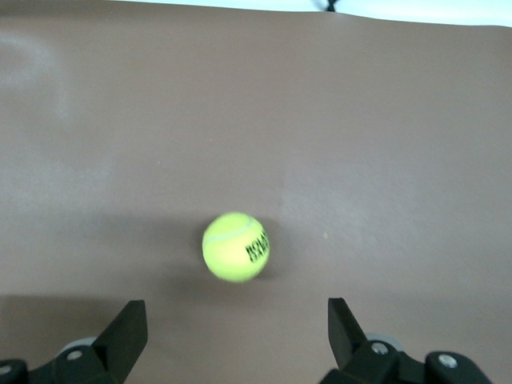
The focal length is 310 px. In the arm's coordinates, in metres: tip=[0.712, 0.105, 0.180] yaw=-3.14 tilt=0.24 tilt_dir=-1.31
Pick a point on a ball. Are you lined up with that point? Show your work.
Ball: pixel (236, 247)
Going straight down, the gripper lands at: (254, 271)
Error right in the picture: about -0.016 m
Error up in the picture: about 0.024 m
Picture right, in the arm's axes = (cos(yaw), sin(yaw)) = (cos(-3.14), sin(-3.14)) = (-1.000, -0.002)
Picture up, in the arm's axes = (-sin(yaw), cos(yaw)) = (0.002, -1.000)
Move = error right * picture right + error up * picture up = -0.016 * (-1.000, -0.002) + 0.024 * (0.002, -1.000) = (0.016, -0.024) m
Target = tip + move = (0.712, 0.105) + (0.016, -0.024) = (0.728, 0.081) m
Distance to move = sqrt(0.016^2 + (-0.024)^2) = 0.029 m
Lined up (within 0.02 m)? 0.029 >= 0.02, so no
